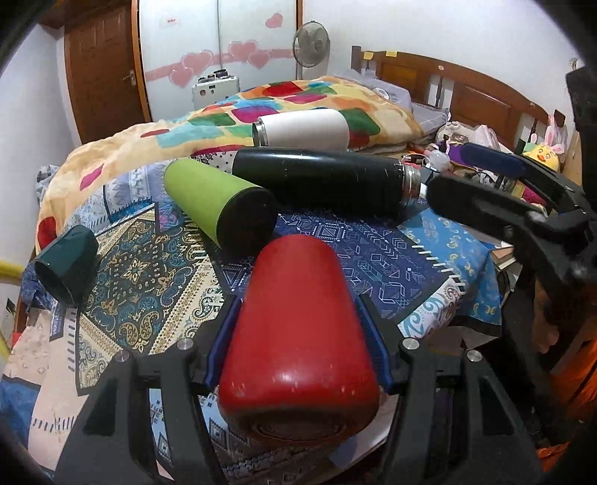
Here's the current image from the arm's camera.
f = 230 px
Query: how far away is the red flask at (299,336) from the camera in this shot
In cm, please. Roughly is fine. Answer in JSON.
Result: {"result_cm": 7}
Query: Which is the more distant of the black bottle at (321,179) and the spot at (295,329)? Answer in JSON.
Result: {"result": "black bottle at (321,179)"}
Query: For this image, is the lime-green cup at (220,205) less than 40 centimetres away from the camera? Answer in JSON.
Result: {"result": true}
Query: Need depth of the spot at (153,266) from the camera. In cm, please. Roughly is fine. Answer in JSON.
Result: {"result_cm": 20}
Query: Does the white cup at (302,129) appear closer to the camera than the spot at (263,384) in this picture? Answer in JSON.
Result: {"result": false}
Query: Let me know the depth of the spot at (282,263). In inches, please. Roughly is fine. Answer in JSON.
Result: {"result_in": 4}
